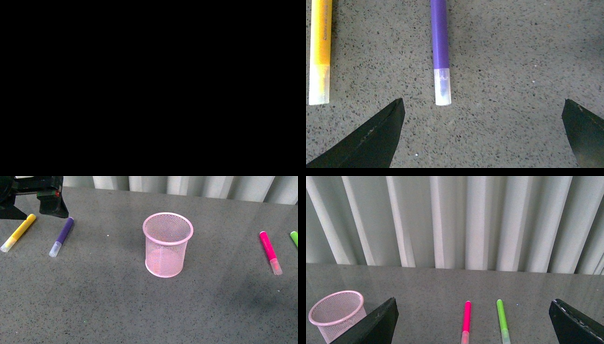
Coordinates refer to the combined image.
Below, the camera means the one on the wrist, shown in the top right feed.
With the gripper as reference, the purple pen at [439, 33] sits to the left.
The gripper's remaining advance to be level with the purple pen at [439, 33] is 105mm.
